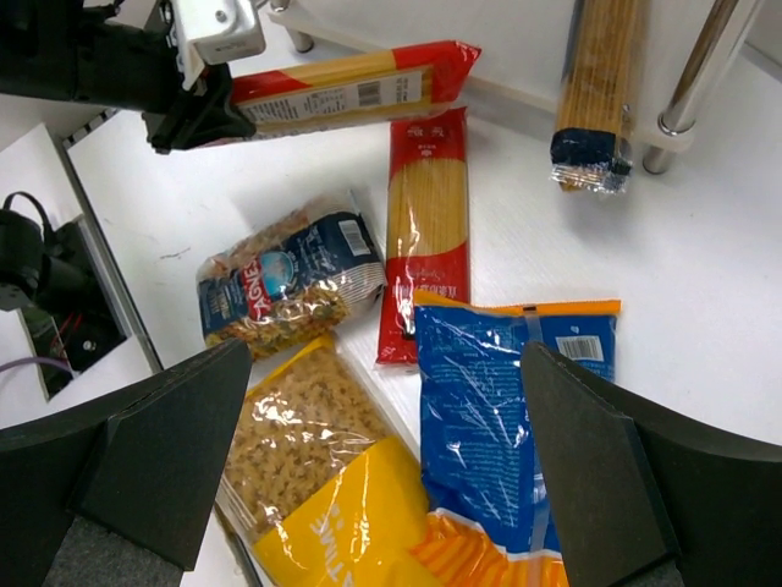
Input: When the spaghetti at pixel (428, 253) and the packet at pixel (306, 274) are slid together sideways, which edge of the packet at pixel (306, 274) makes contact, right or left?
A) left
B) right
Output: B
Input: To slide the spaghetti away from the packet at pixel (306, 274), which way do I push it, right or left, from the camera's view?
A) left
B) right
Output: B
